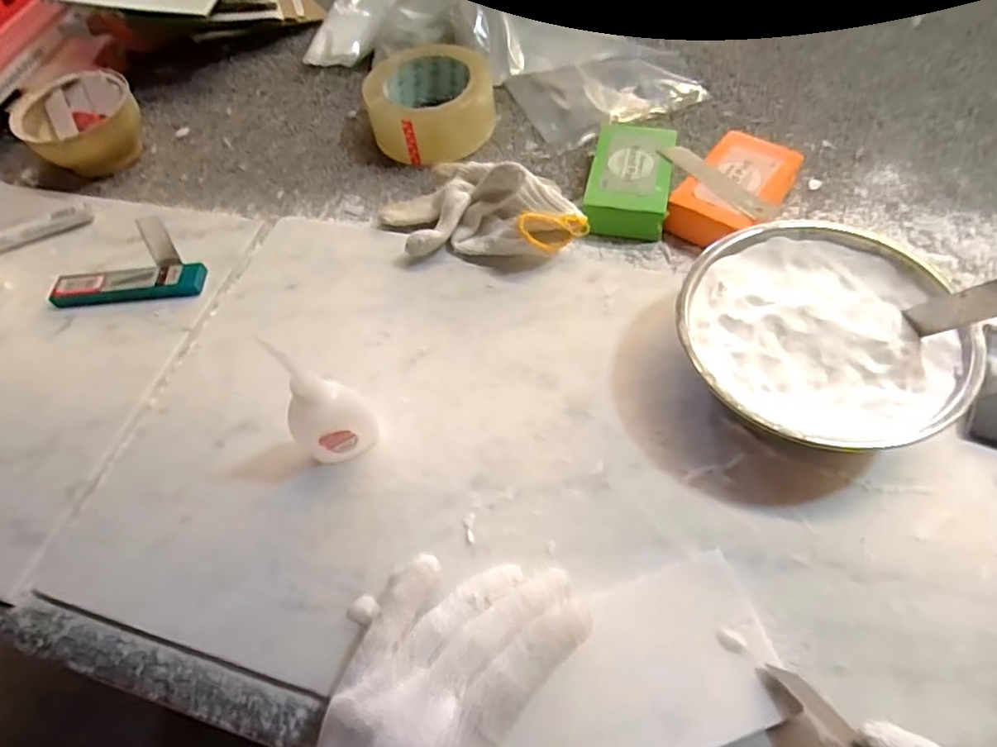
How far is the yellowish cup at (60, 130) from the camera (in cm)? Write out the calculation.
Edge pixels: (8, 123), (142, 123)
True span ≈ 12.1 cm
Span in pixels = 142 − 8 = 134 px
Focal length ≈ 600 px
Depth = focal length × true span / span in pixels = 600 × 12.1 / 134 = 54.2 cm
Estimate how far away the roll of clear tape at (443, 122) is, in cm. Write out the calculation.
Edge pixels: (363, 105), (495, 105)
True span ≈ 11.5 cm
Span in pixels = 495 − 363 = 132 px
Depth = focal length × true span / span in pixels = 600 × 11.5 / 132 = 52.3 cm
